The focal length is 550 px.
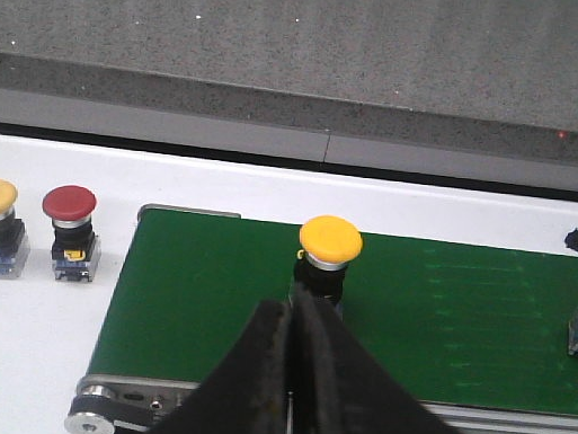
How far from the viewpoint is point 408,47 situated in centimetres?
67.2

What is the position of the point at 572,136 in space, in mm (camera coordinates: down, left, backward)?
(-85, -300, -585)

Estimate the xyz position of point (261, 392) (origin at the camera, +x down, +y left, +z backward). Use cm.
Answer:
(2.5, 0.4, -7.9)

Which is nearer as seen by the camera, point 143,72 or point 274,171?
point 143,72

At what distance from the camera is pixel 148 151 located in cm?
60.9

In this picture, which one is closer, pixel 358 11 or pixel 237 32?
pixel 237 32

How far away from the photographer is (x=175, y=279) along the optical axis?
0.385 m

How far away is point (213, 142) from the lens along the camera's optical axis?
60.4 cm

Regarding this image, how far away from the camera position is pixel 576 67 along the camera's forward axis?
0.693 metres

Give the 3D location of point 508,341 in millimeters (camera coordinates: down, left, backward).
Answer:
(86, -152, -385)

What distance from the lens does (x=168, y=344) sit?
345mm

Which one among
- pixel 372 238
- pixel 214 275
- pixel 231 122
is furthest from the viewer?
pixel 231 122

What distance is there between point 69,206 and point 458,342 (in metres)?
0.296

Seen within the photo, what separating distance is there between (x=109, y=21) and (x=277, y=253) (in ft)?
1.193

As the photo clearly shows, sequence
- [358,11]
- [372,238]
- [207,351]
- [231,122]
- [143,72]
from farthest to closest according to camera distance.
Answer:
[358,11] → [231,122] → [143,72] → [372,238] → [207,351]

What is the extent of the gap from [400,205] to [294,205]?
0.116 meters

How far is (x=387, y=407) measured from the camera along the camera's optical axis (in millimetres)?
76

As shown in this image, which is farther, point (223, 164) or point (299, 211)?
point (223, 164)

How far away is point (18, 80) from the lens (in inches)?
21.79

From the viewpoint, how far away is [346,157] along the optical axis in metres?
0.614

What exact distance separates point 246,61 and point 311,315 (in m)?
0.514

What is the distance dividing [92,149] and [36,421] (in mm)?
310

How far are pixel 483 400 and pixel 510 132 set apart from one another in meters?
0.331
